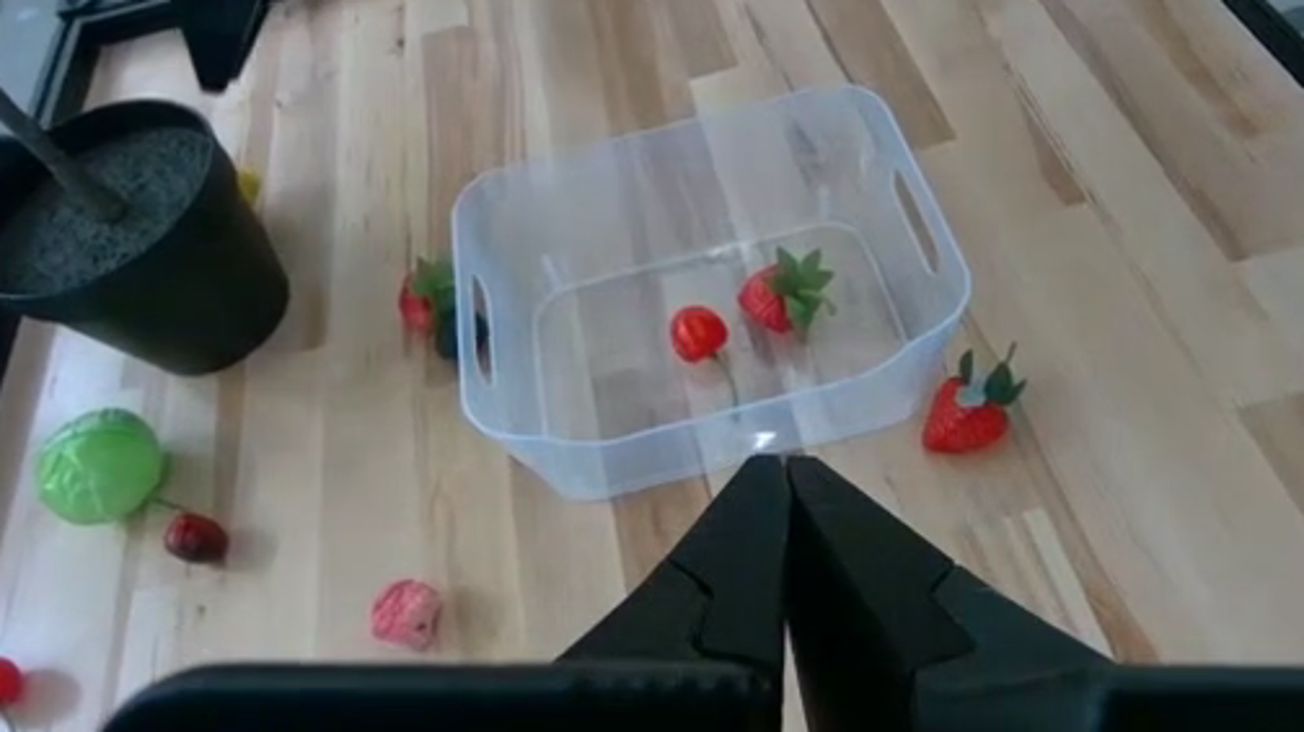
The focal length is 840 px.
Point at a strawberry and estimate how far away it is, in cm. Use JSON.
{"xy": [963, 428], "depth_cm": 34.4}
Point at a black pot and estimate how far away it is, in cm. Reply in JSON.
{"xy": [187, 306], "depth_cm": 38.5}
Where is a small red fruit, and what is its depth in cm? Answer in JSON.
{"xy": [192, 539], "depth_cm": 36.2}
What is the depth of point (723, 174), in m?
0.451
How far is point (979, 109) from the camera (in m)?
0.458
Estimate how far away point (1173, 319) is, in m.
0.374
